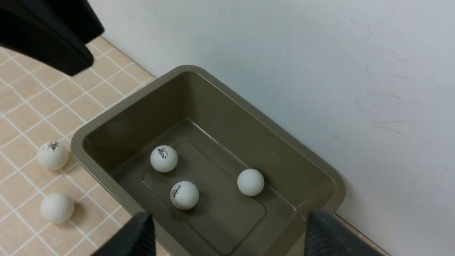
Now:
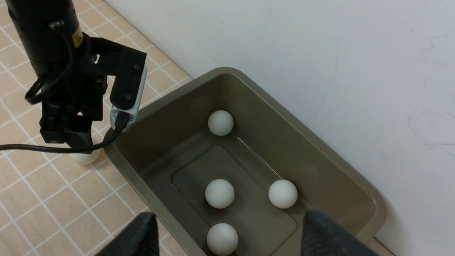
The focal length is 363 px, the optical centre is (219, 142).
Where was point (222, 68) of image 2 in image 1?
[184, 66]
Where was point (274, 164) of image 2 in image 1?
[240, 155]
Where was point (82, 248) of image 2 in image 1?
[58, 251]
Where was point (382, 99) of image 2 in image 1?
[332, 85]
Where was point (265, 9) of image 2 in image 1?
[219, 7]
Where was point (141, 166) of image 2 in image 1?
[111, 167]
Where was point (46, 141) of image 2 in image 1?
moved
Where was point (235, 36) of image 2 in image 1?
[193, 35]
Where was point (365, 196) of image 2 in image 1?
[325, 177]
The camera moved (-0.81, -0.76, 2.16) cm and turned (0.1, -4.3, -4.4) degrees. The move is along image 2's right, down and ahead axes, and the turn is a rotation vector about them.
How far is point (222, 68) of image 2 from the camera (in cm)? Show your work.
In image 1: (184, 66)
Lens distortion: small
Corrected for the turn = (184, 66) rotated by (-0.1, 4.3, 4.4) degrees = (217, 66)
Parallax in x = 217 − 222 = -5 px, too small to triangulate
Estimated depth ≈ 53.6 cm
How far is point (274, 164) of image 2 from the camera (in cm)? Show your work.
In image 1: (240, 155)
Lens distortion: small
Corrected for the turn = (240, 155) rotated by (-0.1, 4.3, 4.4) degrees = (266, 158)
Parallax in x = 266 − 274 = -8 px, too small to triangulate
Estimated depth ≈ 55.0 cm
